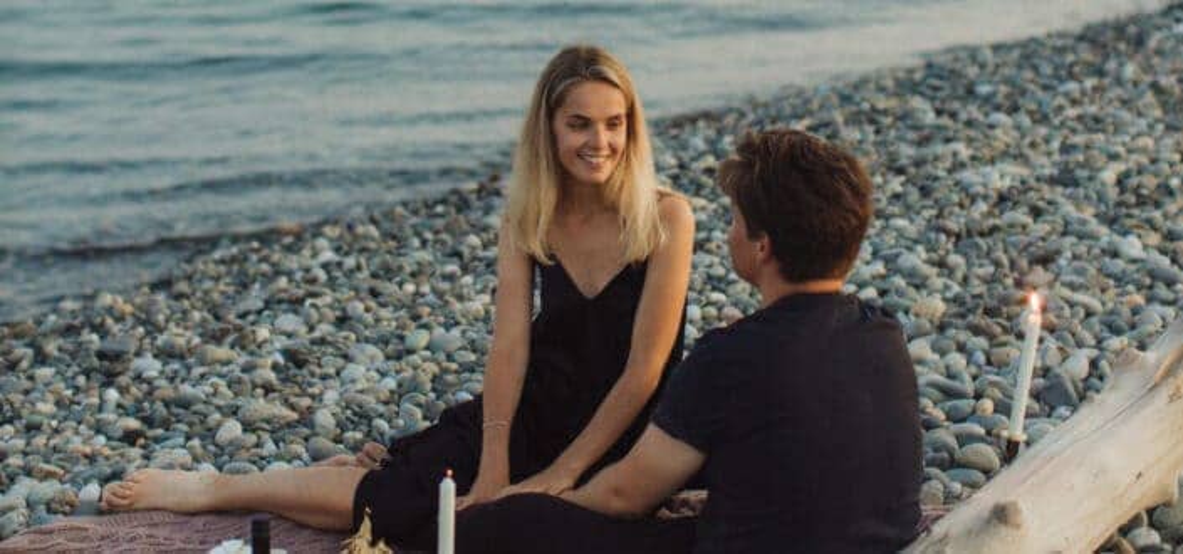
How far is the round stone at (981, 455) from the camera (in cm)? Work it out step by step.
Opposite edges: (956, 453), (1001, 464)
Actual size ≈ 15.9 cm
Size in the image = sqrt((1001 - 956)^2 + (464 - 453)^2) = 46 px
Focal length ≈ 1580 px
Depth = focal length * actual size / size in the image = 1580 * 15.9 / 46 = 546.1 cm
